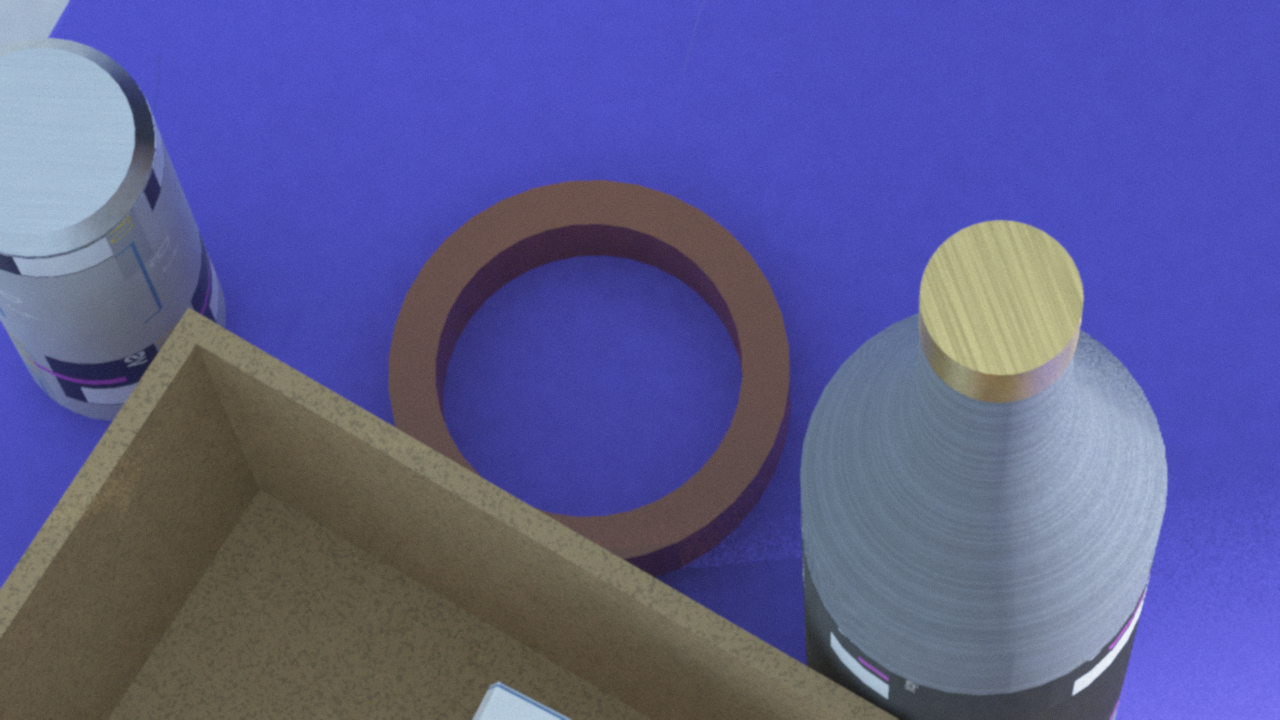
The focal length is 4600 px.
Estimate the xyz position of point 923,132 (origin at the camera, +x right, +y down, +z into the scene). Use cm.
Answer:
(7.2, -5.8, 117.5)

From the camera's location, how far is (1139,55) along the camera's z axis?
1179 mm

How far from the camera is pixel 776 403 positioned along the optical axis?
1.130m

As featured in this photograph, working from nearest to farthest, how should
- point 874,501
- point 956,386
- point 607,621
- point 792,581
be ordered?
point 956,386 < point 874,501 < point 607,621 < point 792,581

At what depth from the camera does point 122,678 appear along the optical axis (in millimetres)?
1126

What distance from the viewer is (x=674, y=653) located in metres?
1.044

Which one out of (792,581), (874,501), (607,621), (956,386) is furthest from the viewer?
(792,581)

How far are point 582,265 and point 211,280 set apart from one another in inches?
3.81

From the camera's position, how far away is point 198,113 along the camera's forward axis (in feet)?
3.890

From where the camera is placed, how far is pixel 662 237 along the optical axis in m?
1.144

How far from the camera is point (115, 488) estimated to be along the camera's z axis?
1.040 metres

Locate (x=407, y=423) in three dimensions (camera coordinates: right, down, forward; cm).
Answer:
(-5.7, 1.6, 113.2)

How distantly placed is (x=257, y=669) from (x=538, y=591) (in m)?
0.101

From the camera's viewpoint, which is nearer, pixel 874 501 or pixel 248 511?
pixel 874 501

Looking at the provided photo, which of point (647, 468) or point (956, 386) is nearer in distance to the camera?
point (956, 386)

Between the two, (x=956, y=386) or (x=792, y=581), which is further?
(x=792, y=581)

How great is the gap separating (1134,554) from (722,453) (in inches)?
7.99

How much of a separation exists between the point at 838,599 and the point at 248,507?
0.235 m

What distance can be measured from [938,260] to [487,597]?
288 millimetres

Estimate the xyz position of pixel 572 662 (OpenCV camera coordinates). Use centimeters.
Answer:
(-1.6, 7.4, 112.0)

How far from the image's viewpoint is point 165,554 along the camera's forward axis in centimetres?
110.4

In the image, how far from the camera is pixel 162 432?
1051 mm

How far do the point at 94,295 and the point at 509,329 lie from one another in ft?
0.442
